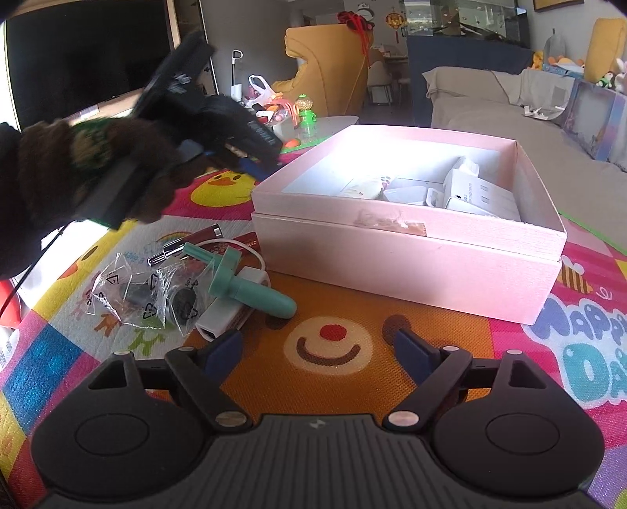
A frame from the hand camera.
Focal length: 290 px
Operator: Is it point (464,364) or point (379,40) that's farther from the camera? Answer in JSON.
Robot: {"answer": "point (379,40)"}
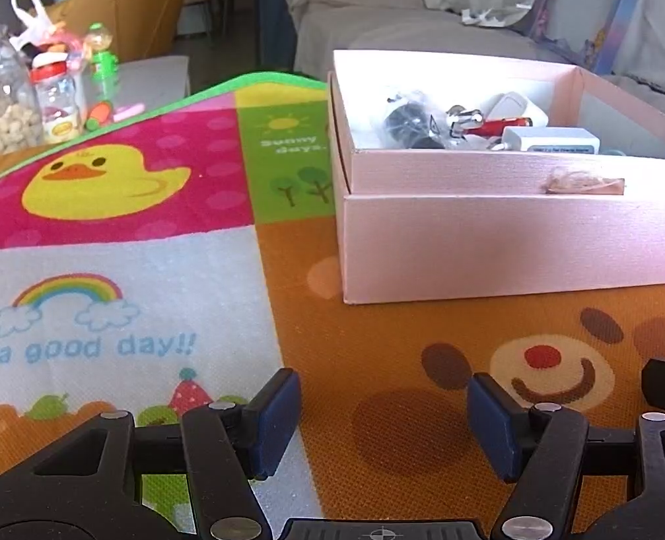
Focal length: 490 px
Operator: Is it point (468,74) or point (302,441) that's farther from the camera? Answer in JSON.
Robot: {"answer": "point (468,74)"}
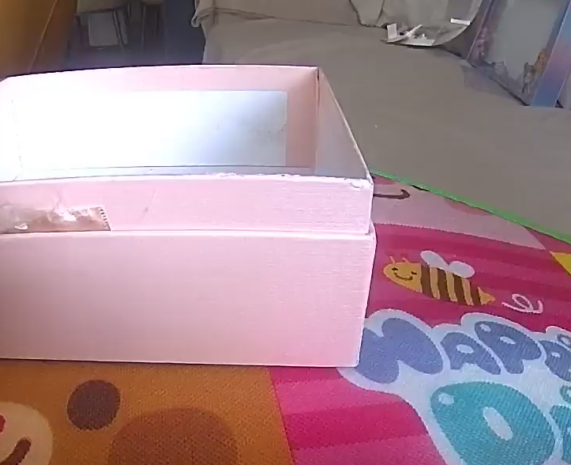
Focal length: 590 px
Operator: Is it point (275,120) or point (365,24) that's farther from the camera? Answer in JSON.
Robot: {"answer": "point (365,24)"}
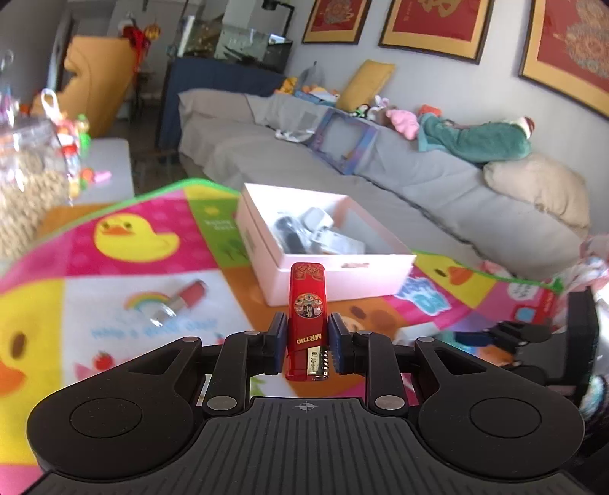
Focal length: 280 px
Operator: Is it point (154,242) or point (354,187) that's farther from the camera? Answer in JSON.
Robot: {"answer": "point (354,187)"}
